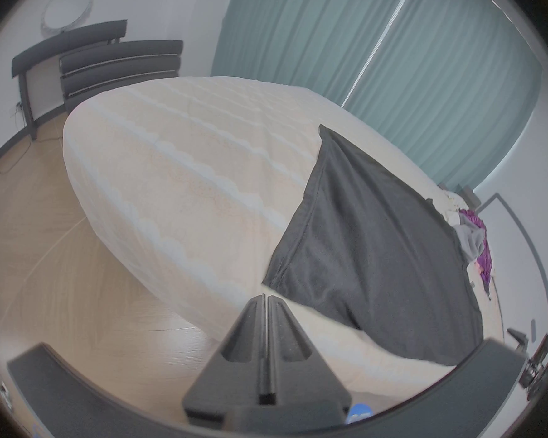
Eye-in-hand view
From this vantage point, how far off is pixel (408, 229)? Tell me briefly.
Depth: 22.8 cm.
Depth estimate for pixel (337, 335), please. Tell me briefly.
Pixel (337, 335) sits about 10.6 cm away.
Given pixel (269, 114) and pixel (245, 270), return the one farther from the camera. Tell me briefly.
It would be pixel (269, 114).
